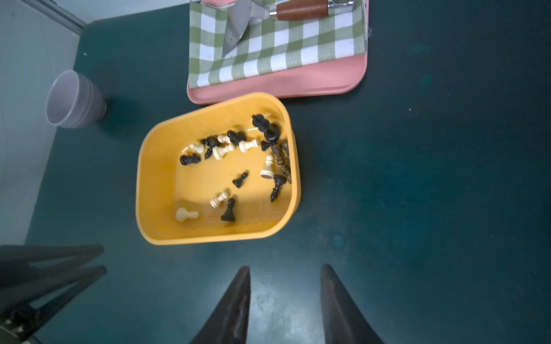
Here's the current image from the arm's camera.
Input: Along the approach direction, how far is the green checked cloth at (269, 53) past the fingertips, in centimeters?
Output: about 29.5 cm
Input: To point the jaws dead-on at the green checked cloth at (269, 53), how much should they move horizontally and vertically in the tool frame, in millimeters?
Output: left by 19 mm and up by 104 mm
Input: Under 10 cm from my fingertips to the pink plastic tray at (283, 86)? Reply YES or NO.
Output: NO
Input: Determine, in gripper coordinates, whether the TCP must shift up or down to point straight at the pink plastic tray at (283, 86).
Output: up
